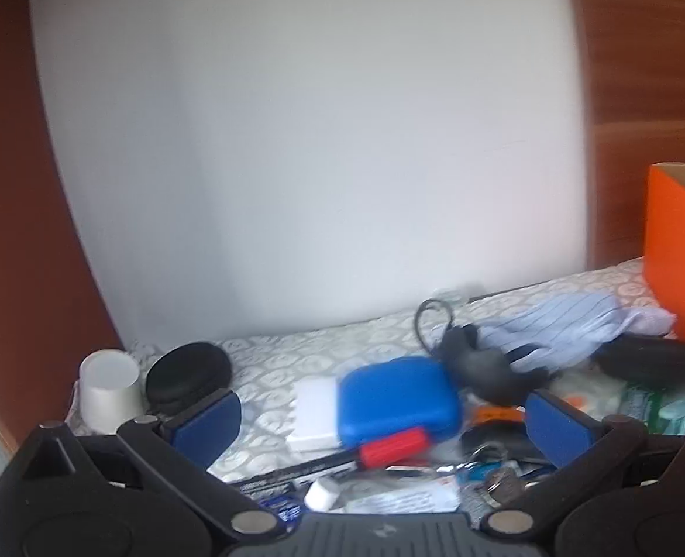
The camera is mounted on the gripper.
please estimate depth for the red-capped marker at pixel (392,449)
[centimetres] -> 19.5 cm
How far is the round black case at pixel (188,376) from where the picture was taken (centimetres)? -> 27.4 cm
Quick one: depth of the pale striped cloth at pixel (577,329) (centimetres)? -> 19.8 cm
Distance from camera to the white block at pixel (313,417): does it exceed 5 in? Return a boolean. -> true
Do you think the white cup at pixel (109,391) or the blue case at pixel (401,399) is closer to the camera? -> the blue case
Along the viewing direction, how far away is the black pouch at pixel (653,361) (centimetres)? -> 17.3 cm
